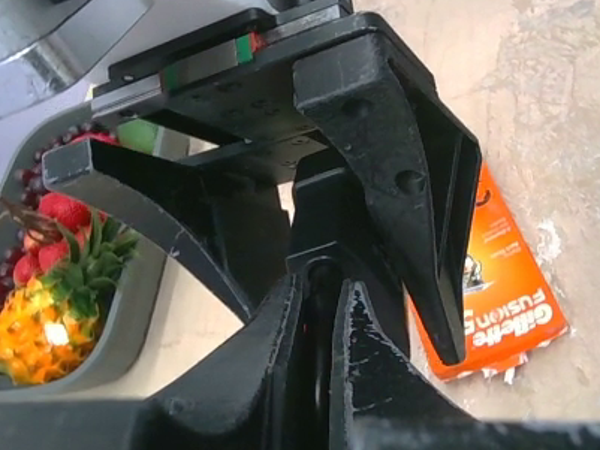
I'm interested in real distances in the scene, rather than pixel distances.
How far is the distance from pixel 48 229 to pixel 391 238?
20.89 inches

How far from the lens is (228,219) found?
0.203 m

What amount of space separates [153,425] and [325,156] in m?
0.146

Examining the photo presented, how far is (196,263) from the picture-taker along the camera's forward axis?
0.646 ft

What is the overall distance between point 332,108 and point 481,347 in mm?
316

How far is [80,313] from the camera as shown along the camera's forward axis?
0.549m

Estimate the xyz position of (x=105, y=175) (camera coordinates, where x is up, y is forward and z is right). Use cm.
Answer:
(1.4, 16.4, -5.3)

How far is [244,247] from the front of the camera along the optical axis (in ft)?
0.680

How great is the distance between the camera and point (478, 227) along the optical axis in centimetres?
44.5

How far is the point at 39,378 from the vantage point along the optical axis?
55.3cm

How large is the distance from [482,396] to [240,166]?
0.951 feet

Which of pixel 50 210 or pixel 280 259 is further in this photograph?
pixel 50 210

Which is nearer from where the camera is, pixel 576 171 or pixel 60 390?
pixel 576 171

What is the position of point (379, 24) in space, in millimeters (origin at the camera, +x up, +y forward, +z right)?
(45, 129, 18)

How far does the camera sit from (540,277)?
402 mm

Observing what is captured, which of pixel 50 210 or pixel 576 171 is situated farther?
pixel 50 210

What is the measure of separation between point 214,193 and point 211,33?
68mm

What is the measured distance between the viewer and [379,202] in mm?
163

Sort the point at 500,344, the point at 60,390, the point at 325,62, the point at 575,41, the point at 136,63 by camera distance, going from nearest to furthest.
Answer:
the point at 325,62, the point at 136,63, the point at 500,344, the point at 575,41, the point at 60,390

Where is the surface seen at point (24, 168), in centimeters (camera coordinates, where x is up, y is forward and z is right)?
(7.2, 75.2, -34.1)

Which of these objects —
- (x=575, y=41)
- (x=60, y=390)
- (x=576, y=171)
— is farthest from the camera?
(x=60, y=390)

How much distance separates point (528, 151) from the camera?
477 millimetres
